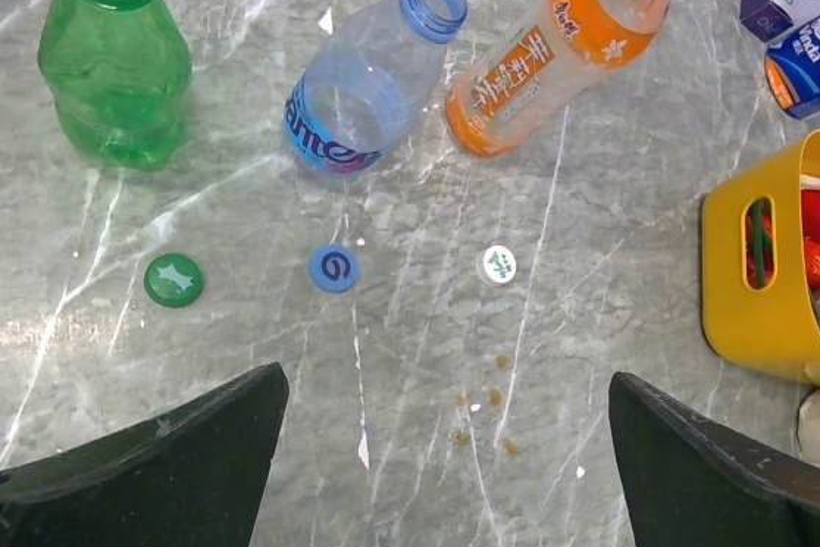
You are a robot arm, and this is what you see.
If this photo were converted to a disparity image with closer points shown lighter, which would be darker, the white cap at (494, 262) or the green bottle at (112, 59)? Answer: The white cap
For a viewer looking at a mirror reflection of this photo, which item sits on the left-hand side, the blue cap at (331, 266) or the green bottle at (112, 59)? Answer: The blue cap
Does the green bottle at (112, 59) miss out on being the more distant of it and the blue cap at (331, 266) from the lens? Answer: Yes
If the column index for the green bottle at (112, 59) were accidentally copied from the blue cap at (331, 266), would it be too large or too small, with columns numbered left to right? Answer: Too large
